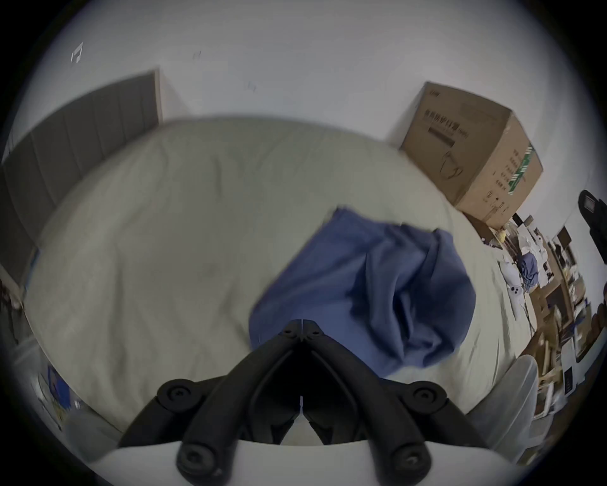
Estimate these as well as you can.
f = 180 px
1. distance from camera to pixel (152, 204)? Report lengths in inches. Roughly is fine. Number only.
10
2. What distance separates pixel (316, 140) from the camera? Report lengths in inches. Roughly is fine. Number only.
23
3. 27 in — is pixel (403, 147) closer than that to the camera? Return a boolean.
False
4. What's the distance to pixel (272, 100) from the camera position? Report lengths in inches. Roughly is fine. Number only.
29
5. Has pixel (294, 196) got more than 5.7 in of space between it and the camera? Return a boolean.
True
6. Looking from the camera, how much further away is pixel (208, 185) than pixel (325, 319)? Report lengths in inches. Roughly is fine. Number only.
5
7. Using depth, how far is pixel (403, 147) from pixel (294, 196)? Report lengths in inches. Roughly is fine. Number only.
39
